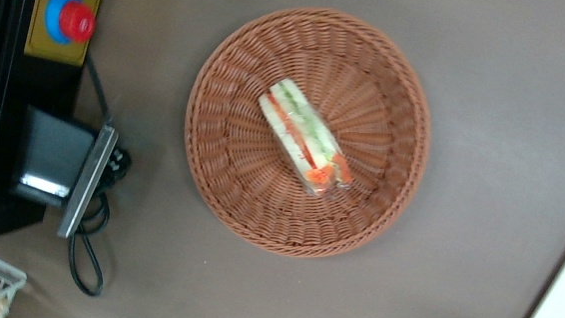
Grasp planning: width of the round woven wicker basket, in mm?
291 millimetres.

